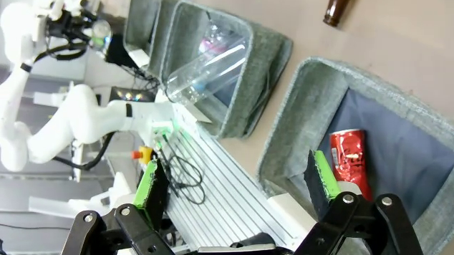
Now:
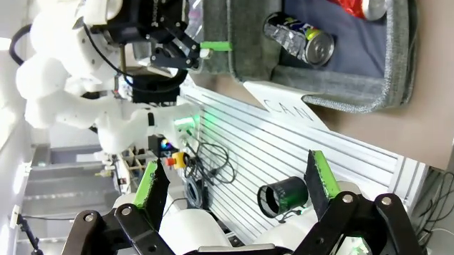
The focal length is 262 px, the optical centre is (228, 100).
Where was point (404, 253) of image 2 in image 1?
on the gripper
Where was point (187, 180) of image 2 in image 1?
hidden
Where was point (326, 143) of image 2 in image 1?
hidden
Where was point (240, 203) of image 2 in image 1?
[202, 226]
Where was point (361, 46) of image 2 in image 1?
hidden
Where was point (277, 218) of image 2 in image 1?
out of view
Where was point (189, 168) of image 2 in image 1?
hidden
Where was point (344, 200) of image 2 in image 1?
on the gripper
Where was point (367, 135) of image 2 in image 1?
out of view
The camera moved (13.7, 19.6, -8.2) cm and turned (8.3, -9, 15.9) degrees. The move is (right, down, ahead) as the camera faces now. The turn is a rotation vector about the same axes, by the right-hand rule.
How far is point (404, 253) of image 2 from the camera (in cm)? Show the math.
In image 1: it moves with the camera, so can't triangulate
Depth: about 6.0 cm
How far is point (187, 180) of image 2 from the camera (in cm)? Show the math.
In image 1: hidden, so can't triangulate
Depth: about 112.8 cm
